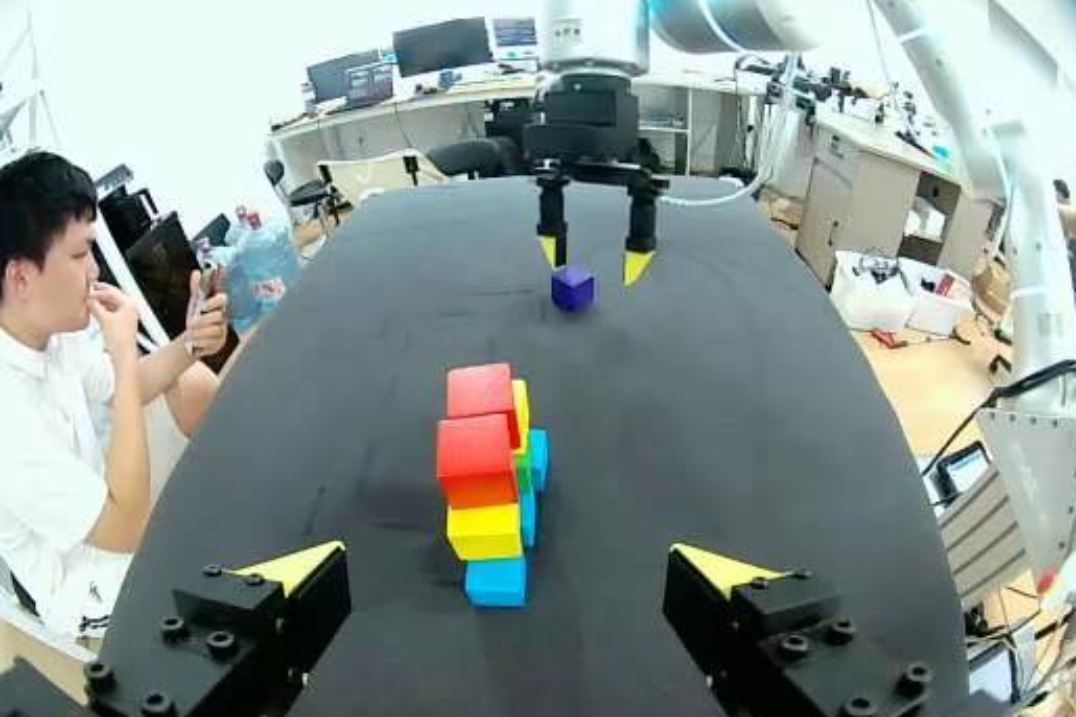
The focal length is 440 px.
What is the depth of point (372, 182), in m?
1.451
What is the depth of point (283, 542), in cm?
28.3
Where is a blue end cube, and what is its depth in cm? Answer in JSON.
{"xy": [496, 584], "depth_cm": 22.3}
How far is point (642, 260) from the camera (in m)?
0.364
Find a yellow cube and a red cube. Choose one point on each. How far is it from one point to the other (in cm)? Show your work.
Yellow cube: pixel (487, 532), depth: about 18.4 cm
Red cube: pixel (477, 475), depth: about 17.7 cm
Offset in the image plane: about 2.7 cm
Depth offset = 18.4 - 17.7 = 0.7 cm
Total distance = sqrt(offset in the image plane^2 + depth offset^2) = sqrt(2.7^2 + 0.7^2) = 2.8 cm
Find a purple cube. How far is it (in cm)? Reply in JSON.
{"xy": [571, 285], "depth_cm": 40.6}
